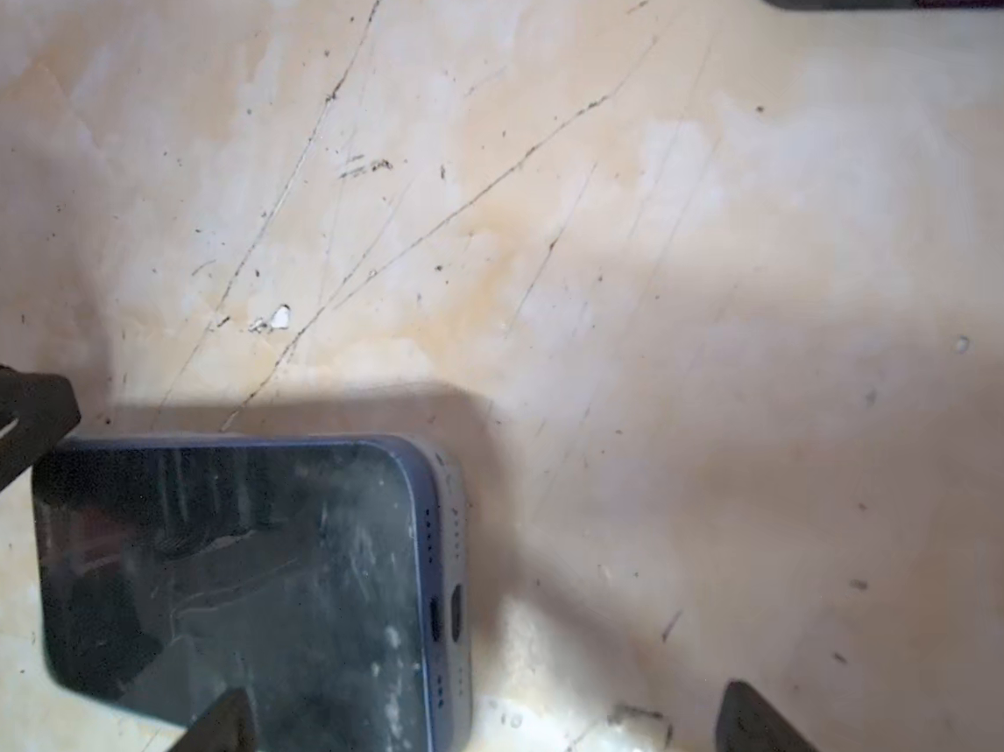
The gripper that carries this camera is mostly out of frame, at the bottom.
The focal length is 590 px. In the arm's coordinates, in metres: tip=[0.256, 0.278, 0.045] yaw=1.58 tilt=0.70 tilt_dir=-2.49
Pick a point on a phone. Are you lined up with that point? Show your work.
Phone: pixel (263, 565)
Going straight down, the gripper lands at: (548, 657)
Error right in the image ≈ -0.063 m
Error up in the image ≈ 0.017 m
Image right, in the arm's axes = (cos(yaw), sin(yaw)) = (cos(1.58), sin(1.58)) = (-0.009, 1.000)
Image up, in the arm's axes = (-sin(yaw), cos(yaw)) = (-1.000, -0.009)
Move = error right × image right + error up × image up = -0.063 × (-0.009, 1.000) + 0.017 × (-1.000, -0.009) = (-0.016, -0.063) m
Goal = tip + move = (0.256, 0.278) + (-0.016, -0.063) = (0.240, 0.215) m
Length of the move = √((-0.016)² + (-0.063)²) = 0.065 m
Lined up (within 0.02 m)? 0.065 ≥ 0.02, so no
